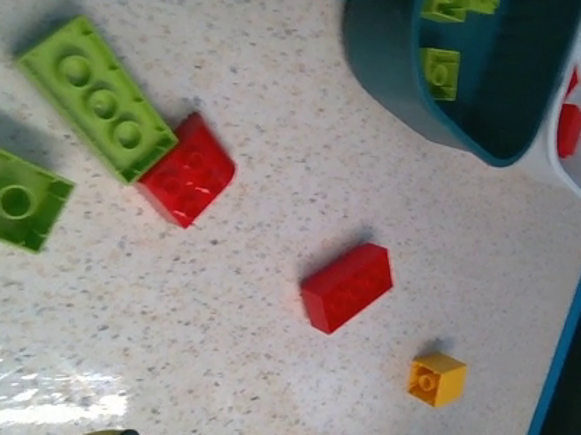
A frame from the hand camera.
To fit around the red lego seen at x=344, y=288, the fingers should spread 37 mm.
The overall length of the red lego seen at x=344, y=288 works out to 67 mm.
